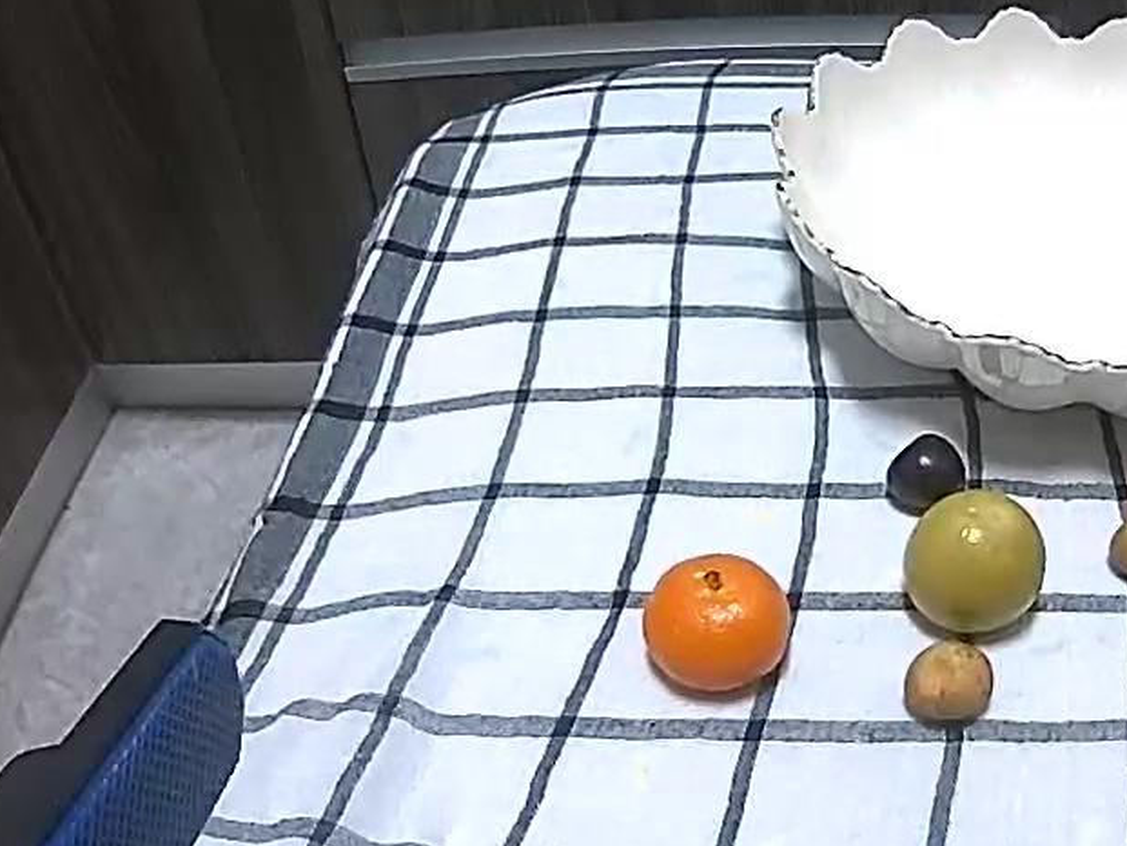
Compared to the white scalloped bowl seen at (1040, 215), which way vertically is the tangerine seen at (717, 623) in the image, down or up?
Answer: down
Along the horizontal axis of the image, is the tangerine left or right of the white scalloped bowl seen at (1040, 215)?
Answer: left
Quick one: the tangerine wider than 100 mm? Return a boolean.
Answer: false
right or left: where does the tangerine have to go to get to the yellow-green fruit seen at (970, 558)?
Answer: right
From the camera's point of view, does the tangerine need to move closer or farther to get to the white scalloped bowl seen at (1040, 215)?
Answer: farther
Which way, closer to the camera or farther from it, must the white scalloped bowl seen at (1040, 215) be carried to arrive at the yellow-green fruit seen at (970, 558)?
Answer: closer
